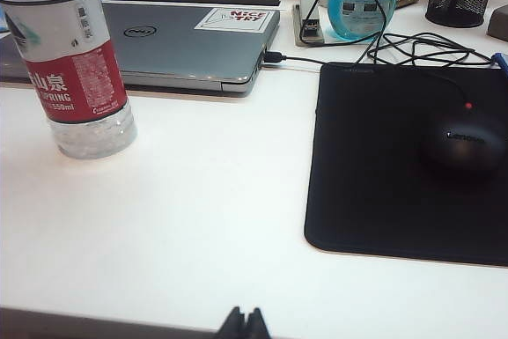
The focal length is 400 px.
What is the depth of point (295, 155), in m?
0.336
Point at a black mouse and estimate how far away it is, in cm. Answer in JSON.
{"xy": [465, 139], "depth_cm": 29.5}
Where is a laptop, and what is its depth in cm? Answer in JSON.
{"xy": [183, 47], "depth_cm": 46.6}
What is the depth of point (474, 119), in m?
0.317
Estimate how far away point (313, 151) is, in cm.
33.6
